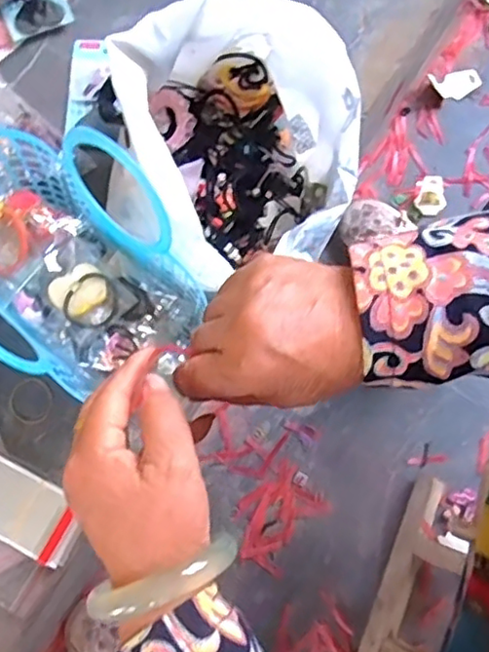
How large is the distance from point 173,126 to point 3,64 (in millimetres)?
234

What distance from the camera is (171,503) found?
0.280 meters

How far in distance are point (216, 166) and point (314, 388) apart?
0.371 metres

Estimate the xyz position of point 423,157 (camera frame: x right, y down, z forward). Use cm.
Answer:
(26.1, -24.6, 89.1)

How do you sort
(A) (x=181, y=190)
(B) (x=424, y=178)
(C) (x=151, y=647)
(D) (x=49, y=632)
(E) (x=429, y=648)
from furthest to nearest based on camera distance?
(B) (x=424, y=178) > (E) (x=429, y=648) > (D) (x=49, y=632) > (A) (x=181, y=190) > (C) (x=151, y=647)

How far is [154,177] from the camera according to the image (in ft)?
1.734

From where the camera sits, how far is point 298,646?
0.773 meters

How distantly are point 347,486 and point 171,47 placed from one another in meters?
0.548

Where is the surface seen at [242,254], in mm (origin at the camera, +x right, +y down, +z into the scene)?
(-2, -73, 628)

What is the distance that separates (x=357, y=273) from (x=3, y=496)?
0.449 metres

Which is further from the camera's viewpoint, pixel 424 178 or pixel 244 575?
pixel 424 178

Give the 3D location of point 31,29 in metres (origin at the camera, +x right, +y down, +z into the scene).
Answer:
(-0.251, -0.350, 0.719)

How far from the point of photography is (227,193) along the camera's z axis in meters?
0.602

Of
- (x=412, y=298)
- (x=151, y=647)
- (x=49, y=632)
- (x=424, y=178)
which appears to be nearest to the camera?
(x=151, y=647)

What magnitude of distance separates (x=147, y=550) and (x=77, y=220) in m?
0.371

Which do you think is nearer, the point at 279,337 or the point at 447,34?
the point at 279,337

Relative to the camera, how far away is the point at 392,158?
35.13 inches

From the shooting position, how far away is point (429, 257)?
309mm

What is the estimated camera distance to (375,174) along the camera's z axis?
0.888 m

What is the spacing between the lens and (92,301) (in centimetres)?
52.8

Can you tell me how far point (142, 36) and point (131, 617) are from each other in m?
0.476

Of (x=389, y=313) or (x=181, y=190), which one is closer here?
(x=389, y=313)

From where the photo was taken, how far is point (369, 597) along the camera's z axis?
77.0 centimetres
